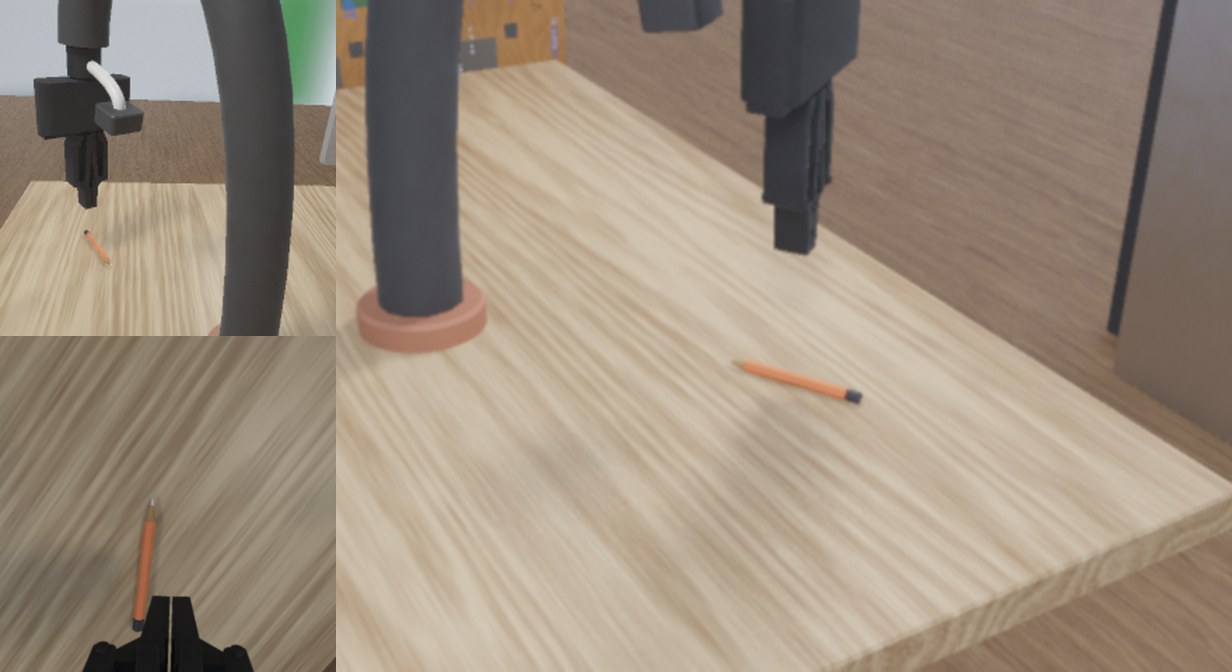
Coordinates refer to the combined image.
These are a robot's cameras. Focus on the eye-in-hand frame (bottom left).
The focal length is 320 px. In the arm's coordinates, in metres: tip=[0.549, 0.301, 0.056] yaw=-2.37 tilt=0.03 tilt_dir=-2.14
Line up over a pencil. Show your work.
Pencil: pixel (144, 570)
Where the gripper would land: (169, 554)
Error right in the image ≈ -0.018 m
Error up in the image ≈ -0.010 m
Image right, in the arm's axes = (cos(yaw), sin(yaw)) = (cos(-2.37), sin(-2.37)) = (-0.717, -0.697)
Image up, in the arm's axes = (-sin(yaw), cos(yaw)) = (0.697, -0.717)
Move = error right * image right + error up * image up = -0.018 * (-0.717, -0.697) + (-0.010) * (0.697, -0.717) = (0.006, 0.020) m
Goal = tip + move = (0.549, 0.301) + (0.006, 0.020) = (0.555, 0.321) m
Length of the move = sqrt(0.006^2 + 0.020^2) = 0.021 m
Lined up before moving (within 0.02 m)? 0.021 >= 0.02, so no
